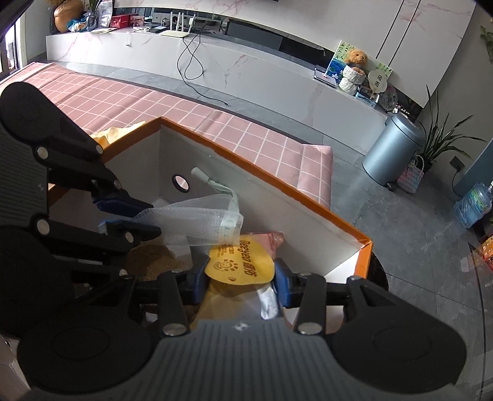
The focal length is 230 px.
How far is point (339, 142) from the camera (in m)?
1.335
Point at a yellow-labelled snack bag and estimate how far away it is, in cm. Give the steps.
Position in the image: (245, 263)
Endpoints: (208, 263), (270, 257)
Span in pixels = sqrt((270 - 208)^2 + (263 - 257)^2) = 62 px
True span: about 3.9 cm
Distance = focal length * true span / span in pixels = 230 * 3.9 / 62 = 14.5 cm
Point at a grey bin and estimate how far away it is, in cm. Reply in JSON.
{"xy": [401, 138], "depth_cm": 96.7}
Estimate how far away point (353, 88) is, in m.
1.143
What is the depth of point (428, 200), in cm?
128.2
